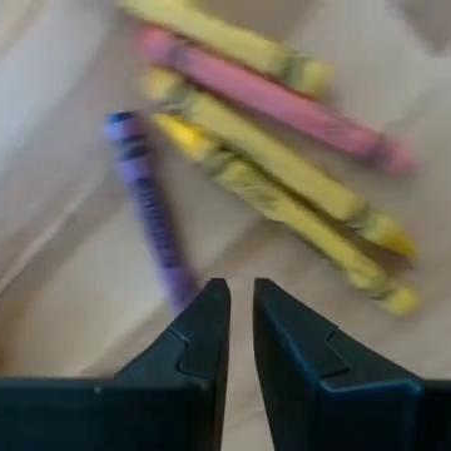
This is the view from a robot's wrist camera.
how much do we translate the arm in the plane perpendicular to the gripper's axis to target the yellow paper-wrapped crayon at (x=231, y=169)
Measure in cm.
0.3 left, then 3.2 up

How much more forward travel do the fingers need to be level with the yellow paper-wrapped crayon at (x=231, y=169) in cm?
1.8

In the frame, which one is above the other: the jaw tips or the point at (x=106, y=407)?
the jaw tips

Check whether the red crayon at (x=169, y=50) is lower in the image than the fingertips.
no

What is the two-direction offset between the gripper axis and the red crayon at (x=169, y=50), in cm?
2.0 left, then 6.3 up

